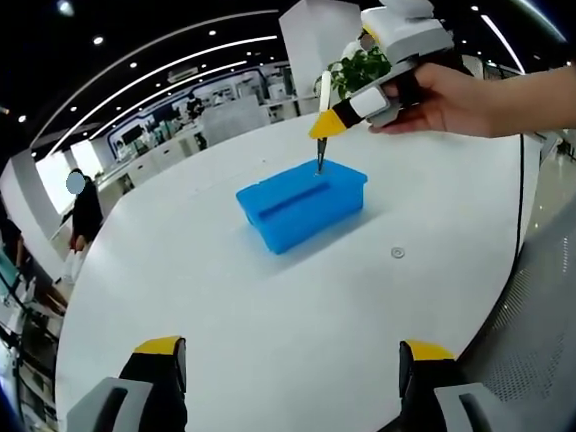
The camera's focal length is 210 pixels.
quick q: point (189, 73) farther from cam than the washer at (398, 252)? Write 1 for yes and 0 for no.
1
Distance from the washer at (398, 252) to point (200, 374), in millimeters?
268mm
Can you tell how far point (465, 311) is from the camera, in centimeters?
14.3cm
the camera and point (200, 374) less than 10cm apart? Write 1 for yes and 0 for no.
0
